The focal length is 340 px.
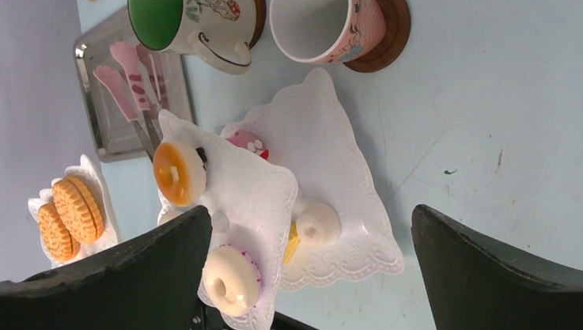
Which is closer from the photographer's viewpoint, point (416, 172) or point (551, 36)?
point (551, 36)

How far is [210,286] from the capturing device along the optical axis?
33.1 centimetres

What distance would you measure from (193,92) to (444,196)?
1.327 ft

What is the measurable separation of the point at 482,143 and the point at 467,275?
0.26 metres

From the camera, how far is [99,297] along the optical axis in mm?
74

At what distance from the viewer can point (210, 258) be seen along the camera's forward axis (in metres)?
0.33

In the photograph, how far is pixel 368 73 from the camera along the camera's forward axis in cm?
37.0

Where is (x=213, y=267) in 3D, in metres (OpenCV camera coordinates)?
(-0.072, 0.096, 0.322)

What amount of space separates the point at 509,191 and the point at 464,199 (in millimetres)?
41

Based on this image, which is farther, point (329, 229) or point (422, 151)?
point (329, 229)

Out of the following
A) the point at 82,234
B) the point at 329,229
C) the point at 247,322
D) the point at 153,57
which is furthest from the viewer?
the point at 153,57

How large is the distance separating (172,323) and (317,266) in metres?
0.36

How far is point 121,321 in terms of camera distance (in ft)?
0.27

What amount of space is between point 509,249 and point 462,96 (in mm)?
265

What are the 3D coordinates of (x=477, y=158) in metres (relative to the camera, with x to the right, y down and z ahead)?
(0.180, -0.006, 0.317)

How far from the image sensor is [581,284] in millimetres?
59

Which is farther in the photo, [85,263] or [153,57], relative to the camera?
[153,57]

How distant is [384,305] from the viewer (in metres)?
0.41

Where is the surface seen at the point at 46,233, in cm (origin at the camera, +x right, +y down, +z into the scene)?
(-19.8, 5.6, 28.5)

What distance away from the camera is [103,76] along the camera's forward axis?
25.09 inches

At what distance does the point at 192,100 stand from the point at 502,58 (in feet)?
1.43

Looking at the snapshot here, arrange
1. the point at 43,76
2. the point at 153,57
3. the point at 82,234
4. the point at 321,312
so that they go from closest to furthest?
1. the point at 82,234
2. the point at 321,312
3. the point at 153,57
4. the point at 43,76

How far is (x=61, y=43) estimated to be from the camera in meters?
0.77
